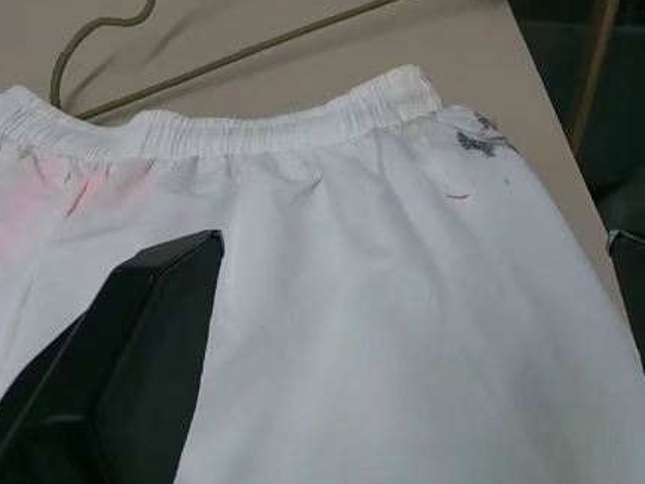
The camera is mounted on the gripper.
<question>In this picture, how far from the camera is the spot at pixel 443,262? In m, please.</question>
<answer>0.216 m or so.</answer>
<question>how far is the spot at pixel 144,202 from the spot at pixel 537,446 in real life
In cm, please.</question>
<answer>approx 17.1 cm</answer>
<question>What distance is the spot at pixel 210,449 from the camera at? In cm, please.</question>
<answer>It's 18.8 cm away.</answer>
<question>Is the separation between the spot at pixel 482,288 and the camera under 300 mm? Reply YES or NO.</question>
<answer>YES</answer>
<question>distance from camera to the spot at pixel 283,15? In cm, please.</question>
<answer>About 33.1 cm from the camera.</answer>
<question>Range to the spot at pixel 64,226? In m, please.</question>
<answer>It's about 0.240 m away.</answer>
